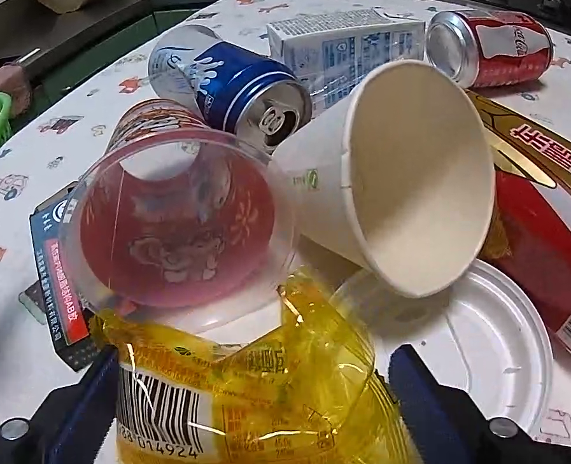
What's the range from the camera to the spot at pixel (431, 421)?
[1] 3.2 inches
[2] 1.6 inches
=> [1]
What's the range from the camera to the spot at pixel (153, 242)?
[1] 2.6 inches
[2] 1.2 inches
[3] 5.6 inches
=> [3]
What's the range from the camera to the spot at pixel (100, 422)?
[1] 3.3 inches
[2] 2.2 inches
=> [1]
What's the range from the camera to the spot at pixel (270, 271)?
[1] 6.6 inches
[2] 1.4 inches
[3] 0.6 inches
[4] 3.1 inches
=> [1]
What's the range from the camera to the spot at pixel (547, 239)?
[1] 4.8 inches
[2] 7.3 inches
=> [1]
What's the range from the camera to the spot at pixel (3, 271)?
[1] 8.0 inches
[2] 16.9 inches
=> [1]
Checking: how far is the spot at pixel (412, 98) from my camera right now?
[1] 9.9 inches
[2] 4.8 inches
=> [2]
